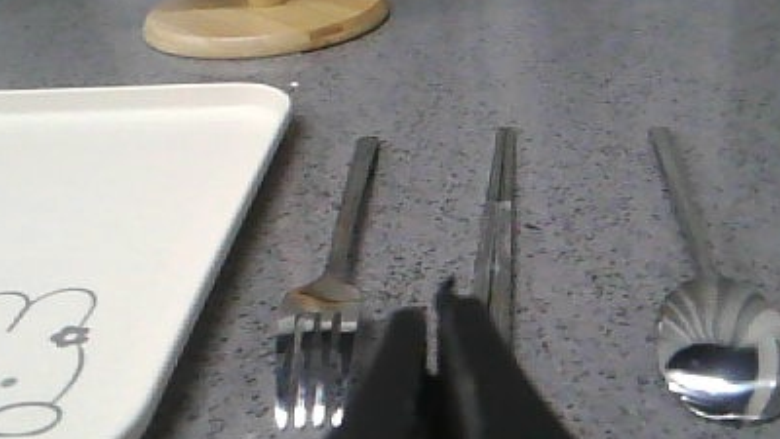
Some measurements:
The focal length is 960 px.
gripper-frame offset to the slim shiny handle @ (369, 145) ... Left by 2.8 centimeters / down by 8.9 centimeters / forward by 28.8 centimeters
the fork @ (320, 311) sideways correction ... Left by 3.3 centimeters
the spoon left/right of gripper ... Right
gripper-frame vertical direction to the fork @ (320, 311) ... Down
